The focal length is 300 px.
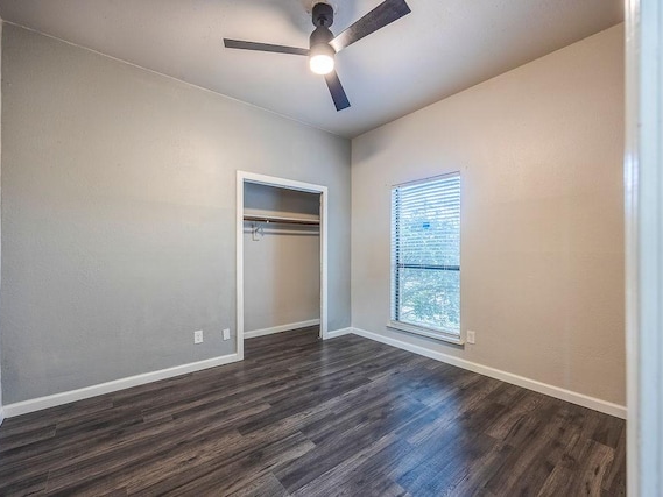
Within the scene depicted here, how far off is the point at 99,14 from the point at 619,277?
4.02 m

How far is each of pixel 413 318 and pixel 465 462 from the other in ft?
6.16

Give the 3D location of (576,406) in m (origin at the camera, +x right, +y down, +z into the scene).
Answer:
(1.82, 1.18, 2.30)

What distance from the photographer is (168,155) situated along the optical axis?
271 cm

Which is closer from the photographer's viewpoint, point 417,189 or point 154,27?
point 154,27

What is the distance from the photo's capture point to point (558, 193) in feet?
8.02

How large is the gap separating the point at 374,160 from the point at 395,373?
256 cm

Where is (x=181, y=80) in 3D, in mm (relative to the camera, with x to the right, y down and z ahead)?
(-1429, -1589, 2772)

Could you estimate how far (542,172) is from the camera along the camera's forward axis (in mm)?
2521

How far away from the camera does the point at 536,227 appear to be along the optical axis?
2.56m

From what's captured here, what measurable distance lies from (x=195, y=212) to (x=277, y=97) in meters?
1.46

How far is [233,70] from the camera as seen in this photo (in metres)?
2.62

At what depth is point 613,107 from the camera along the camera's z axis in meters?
2.19

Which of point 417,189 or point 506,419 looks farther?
point 417,189

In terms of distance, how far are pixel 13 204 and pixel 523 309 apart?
4048 mm

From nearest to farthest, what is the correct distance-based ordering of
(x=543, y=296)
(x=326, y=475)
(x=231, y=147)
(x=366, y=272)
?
1. (x=326, y=475)
2. (x=543, y=296)
3. (x=231, y=147)
4. (x=366, y=272)

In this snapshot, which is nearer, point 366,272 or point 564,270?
point 564,270

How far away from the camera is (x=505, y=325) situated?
2741 mm

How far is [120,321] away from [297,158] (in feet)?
8.19

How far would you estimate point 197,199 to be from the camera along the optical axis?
9.44 feet

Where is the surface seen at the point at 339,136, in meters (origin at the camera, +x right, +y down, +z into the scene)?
(0.10, -1.53, 4.10)

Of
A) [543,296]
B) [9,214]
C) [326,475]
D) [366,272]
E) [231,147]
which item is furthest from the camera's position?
[366,272]

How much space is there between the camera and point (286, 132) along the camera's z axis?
3534 mm
